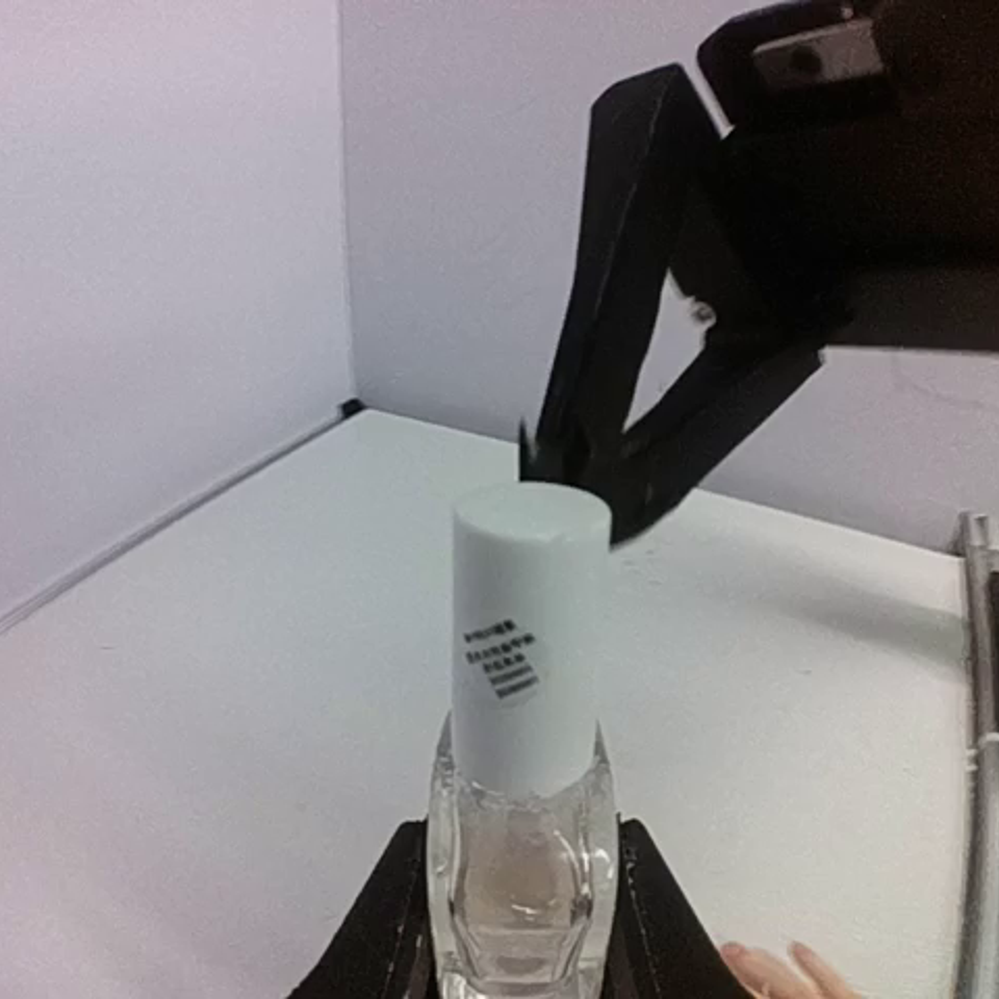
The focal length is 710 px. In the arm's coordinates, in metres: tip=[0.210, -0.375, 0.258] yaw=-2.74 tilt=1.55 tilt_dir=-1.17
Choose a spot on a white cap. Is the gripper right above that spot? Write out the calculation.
White cap: pixel (529, 540)
Spot straight below the gripper: (530, 845)
Offset right in the picture ≈ -0.002 m
Offset up in the picture ≈ 0.001 m
Picture right, in the arm's axes = (cos(yaw), sin(yaw)) = (cos(-2.74), sin(-2.74)) = (-0.920, -0.391)
Picture up, in the arm's axes = (-sin(yaw), cos(yaw)) = (0.391, -0.920)
Move = offset right × picture right + offset up × picture up = -0.002 × (-0.920, -0.391) + 0.001 × (0.391, -0.920) = (0.002, 0.000) m
Target = tip + move = (0.210, -0.375) + (0.002, 0.000) = (0.212, -0.375) m
Length of the move = √(0.002² + 0.000²) = 0.002 m
Lined up (within 0.02 m)? 0.002 < 0.02, so yes
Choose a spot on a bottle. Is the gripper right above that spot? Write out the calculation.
Bottle: pixel (525, 823)
Spot straight below the gripper: (530, 845)
Offset right in the picture ≈ -0.001 m
Offset up in the picture ≈ -0.010 m, after correcting for the viewing angle (in raw pixels, the point is above the landing spot)
Picture right, in the arm's axes = (cos(yaw), sin(yaw)) = (cos(-2.74), sin(-2.74)) = (-0.920, -0.391)
Picture up, in the arm's axes = (-sin(yaw), cos(yaw)) = (0.391, -0.920)
Move = offset right × picture right + offset up × picture up = -0.001 × (-0.920, -0.391) + (-0.010) × (0.391, -0.920) = (-0.003, 0.010) m
Target = tip + move = (0.210, -0.375) + (-0.003, 0.010) = (0.207, -0.365) m
Length of the move = √((-0.003)² + 0.010²) = 0.010 m
Lined up (within 0.02 m)? 0.010 < 0.02, so yes
